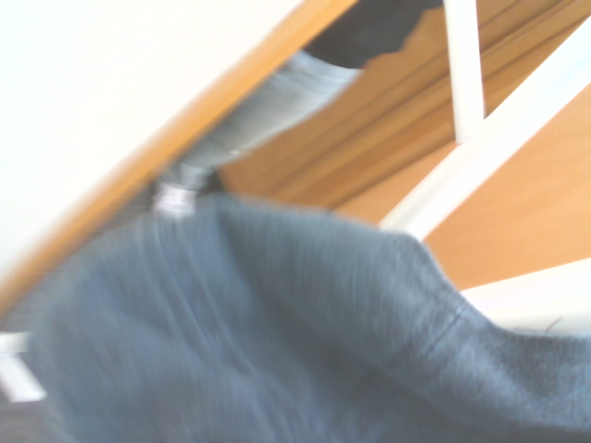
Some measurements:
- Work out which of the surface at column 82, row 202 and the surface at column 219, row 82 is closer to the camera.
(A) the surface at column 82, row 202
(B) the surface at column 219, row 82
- (B) the surface at column 219, row 82
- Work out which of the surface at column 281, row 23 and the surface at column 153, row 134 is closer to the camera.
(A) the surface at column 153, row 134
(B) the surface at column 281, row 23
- (B) the surface at column 281, row 23
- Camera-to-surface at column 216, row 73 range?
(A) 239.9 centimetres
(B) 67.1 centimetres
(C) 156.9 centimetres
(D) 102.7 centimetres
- (B) 67.1 centimetres
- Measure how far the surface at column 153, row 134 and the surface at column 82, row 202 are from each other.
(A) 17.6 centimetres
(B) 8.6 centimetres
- (A) 17.6 centimetres
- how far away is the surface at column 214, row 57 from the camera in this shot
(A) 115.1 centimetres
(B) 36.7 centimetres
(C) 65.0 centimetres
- (C) 65.0 centimetres
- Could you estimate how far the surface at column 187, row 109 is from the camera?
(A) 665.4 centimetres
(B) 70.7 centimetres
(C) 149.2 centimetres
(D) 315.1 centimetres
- (B) 70.7 centimetres
